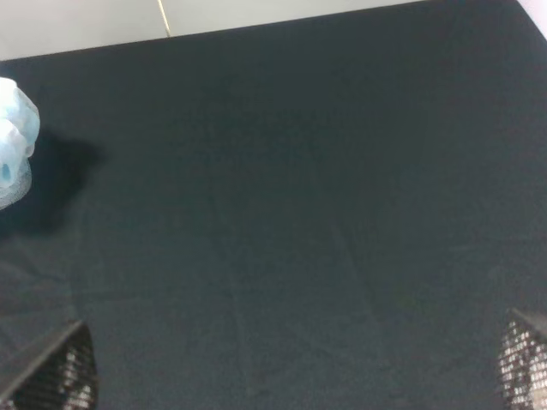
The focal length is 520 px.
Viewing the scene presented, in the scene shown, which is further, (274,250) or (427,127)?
(427,127)

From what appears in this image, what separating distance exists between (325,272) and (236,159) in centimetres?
15.8

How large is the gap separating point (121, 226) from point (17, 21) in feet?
1.15

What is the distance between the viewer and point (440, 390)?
36.9cm

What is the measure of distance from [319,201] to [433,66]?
0.768ft

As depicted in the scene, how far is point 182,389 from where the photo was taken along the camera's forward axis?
0.38 m

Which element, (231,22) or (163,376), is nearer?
(163,376)

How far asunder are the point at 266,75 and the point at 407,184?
22.1cm

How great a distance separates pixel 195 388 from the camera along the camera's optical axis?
38.0 cm

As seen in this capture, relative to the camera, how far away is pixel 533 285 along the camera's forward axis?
418 millimetres

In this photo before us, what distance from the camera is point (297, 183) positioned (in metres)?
0.50

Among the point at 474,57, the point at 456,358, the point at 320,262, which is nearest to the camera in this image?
the point at 456,358

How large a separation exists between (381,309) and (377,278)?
0.092 ft

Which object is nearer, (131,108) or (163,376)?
(163,376)

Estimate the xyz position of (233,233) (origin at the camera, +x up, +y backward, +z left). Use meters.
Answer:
(-0.026, -0.467, 0.036)

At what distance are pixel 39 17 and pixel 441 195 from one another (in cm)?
52.6

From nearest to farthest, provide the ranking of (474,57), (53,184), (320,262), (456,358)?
(456,358)
(320,262)
(53,184)
(474,57)

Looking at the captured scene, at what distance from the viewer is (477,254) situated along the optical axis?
1.439ft

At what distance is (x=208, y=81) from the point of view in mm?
608

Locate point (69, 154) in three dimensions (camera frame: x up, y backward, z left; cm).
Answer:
(5.2, -54.1, 21.0)

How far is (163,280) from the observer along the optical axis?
0.44 metres

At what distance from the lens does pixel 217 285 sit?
43.4 centimetres

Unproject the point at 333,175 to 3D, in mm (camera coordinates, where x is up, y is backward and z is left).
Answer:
(29, -504, -58)
